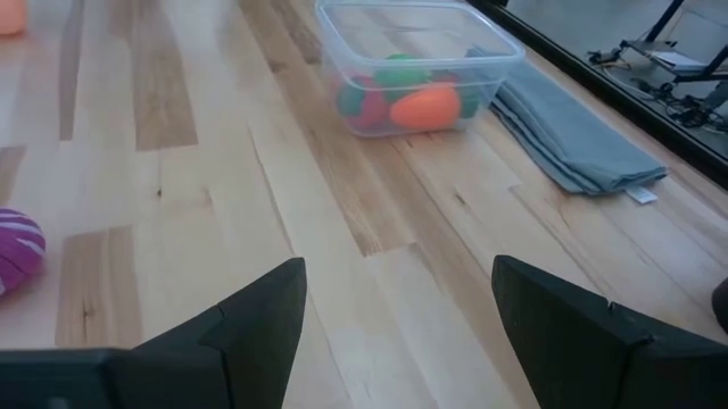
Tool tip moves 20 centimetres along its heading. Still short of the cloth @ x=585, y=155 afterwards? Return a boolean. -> True
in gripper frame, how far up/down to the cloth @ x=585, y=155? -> Down: 2.4 centimetres
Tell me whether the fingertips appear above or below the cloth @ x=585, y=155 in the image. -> Below
